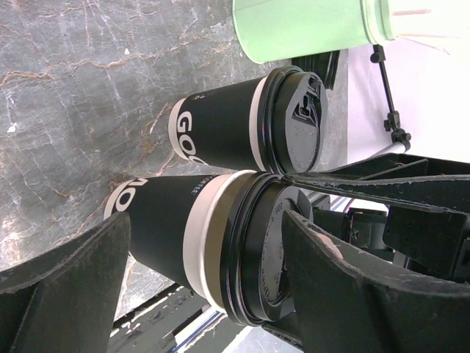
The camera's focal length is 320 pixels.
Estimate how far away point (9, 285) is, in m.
0.067
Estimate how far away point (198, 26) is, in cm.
31.4
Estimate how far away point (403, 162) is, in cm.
19.2
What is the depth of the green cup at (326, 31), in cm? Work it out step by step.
Real size ≈ 16.0 cm
Edges: (236, 31), (393, 31)
Size in pixels = 393 − 236 = 157 px
Distance from the camera = focal length × real size / size in pixels = 320 × 16.0 / 157 = 32.6 cm
